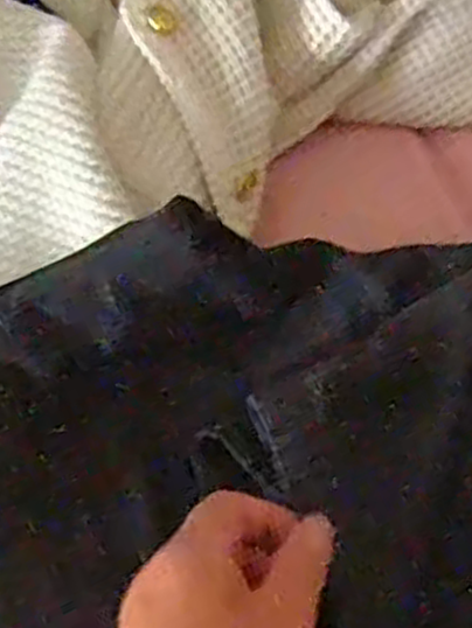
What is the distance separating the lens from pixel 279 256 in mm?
469

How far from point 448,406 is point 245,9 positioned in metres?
0.243

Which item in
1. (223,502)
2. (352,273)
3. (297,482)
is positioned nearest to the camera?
(223,502)

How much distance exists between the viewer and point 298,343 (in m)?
0.456

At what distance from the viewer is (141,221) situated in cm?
46.4

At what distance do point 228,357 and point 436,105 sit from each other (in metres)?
0.218

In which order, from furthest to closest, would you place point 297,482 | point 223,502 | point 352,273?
point 352,273
point 297,482
point 223,502

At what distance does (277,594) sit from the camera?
0.338 metres

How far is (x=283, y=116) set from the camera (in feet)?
1.808

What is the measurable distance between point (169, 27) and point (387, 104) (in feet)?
0.453

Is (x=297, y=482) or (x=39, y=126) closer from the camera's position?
(x=297, y=482)

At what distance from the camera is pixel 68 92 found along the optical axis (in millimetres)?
472

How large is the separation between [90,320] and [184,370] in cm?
5.1

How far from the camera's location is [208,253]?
0.465 metres

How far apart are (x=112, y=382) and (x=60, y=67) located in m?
0.170

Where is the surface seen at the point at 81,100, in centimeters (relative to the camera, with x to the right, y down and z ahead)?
(-7.8, -10.8, 47.1)

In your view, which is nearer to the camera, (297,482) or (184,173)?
(297,482)

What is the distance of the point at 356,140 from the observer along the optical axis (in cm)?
54.9

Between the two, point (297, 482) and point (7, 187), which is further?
point (7, 187)

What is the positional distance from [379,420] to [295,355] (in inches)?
2.07

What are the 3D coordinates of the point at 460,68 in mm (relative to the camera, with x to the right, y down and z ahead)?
(136, -149, 538)

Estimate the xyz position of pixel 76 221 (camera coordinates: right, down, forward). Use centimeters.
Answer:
(-7.8, -4.6, 46.3)

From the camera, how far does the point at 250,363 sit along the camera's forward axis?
0.448m
